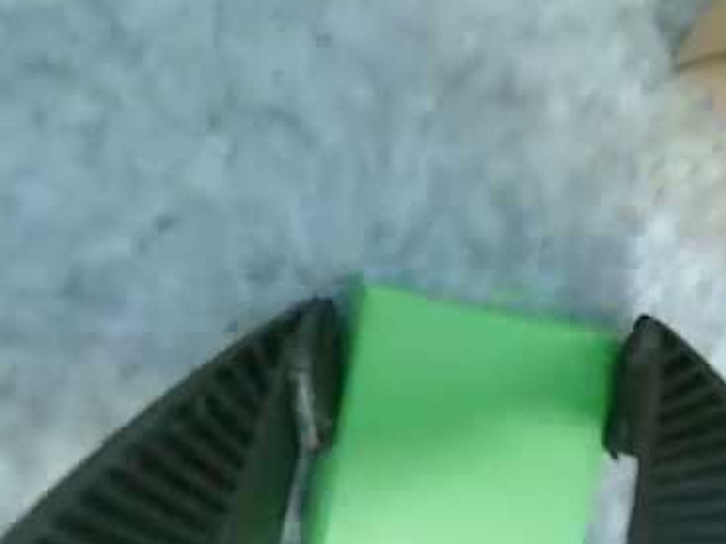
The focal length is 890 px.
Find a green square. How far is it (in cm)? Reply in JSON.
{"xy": [463, 442], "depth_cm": 9.8}
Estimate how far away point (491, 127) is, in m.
0.093
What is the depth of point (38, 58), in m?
0.086
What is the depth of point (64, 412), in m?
0.091
